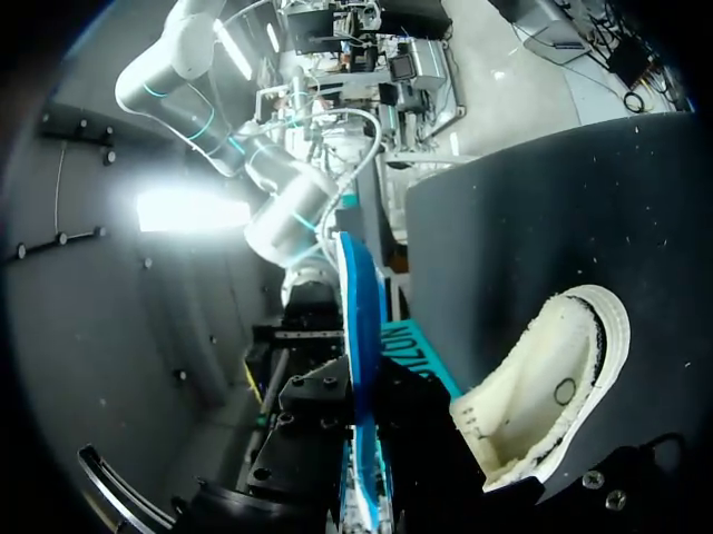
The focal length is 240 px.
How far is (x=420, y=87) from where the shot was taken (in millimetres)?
1347

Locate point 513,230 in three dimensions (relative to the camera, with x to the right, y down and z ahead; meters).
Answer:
(0.157, -0.044, 0.208)

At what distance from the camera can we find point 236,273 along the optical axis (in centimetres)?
415.7

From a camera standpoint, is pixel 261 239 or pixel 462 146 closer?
pixel 261 239

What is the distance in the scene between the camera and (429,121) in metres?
1.684

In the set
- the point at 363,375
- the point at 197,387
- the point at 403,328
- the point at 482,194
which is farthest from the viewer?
the point at 197,387

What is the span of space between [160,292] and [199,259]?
3.093ft

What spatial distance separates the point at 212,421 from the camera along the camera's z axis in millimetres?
2691

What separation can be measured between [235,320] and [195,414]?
201.2cm

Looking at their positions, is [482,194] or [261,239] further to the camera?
[261,239]

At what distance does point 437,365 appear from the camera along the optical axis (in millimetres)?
446

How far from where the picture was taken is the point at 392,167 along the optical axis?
1.187 m

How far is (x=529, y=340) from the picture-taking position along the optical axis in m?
0.133

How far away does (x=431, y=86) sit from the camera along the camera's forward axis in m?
1.309

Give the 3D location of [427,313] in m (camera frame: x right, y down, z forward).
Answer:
(0.152, 0.094, 0.535)

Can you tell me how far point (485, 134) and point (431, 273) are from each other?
123.3 centimetres

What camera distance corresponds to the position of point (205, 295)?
3136 mm

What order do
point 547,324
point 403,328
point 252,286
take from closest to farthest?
point 547,324 < point 403,328 < point 252,286

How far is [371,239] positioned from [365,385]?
63.02 inches

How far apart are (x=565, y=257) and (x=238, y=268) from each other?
192.12 inches

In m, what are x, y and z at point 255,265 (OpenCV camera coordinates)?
(-2.441, -0.178, 4.996)

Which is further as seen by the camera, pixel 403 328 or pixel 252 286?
pixel 252 286

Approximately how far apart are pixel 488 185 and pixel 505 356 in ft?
0.676
